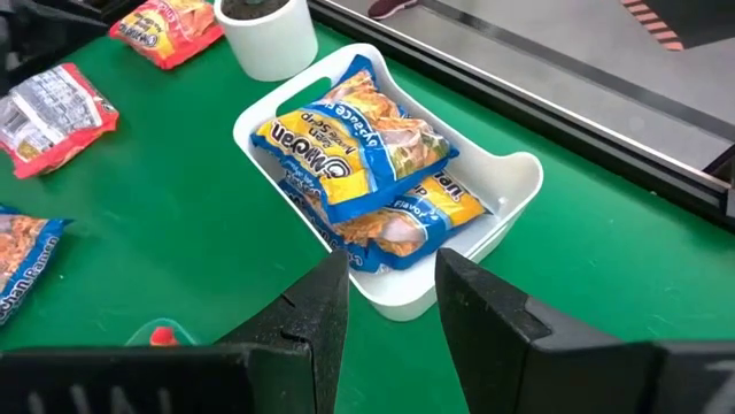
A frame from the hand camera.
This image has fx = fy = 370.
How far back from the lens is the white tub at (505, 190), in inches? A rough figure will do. 10 inches.
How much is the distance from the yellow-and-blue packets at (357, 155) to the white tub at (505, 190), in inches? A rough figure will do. 4 inches.
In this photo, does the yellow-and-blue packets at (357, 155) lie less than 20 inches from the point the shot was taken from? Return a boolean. True
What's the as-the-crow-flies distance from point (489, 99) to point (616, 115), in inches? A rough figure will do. 52 inches.
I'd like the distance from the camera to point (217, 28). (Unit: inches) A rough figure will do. 19 inches.
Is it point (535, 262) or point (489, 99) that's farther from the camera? Point (489, 99).
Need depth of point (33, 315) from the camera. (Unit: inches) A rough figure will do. 12 inches.
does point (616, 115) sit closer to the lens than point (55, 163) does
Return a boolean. False
